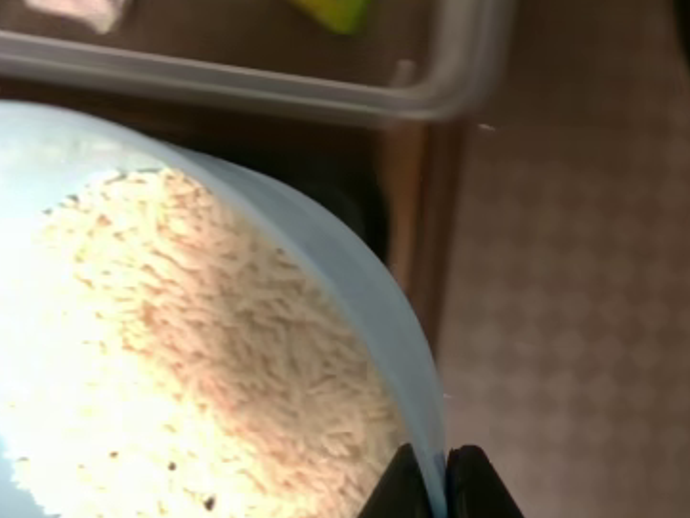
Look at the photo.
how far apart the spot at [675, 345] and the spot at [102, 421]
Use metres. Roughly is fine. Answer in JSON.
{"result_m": 0.22}

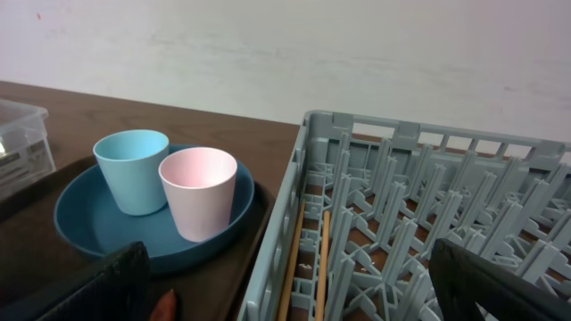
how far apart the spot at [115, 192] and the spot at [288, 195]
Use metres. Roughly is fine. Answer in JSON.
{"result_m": 0.20}

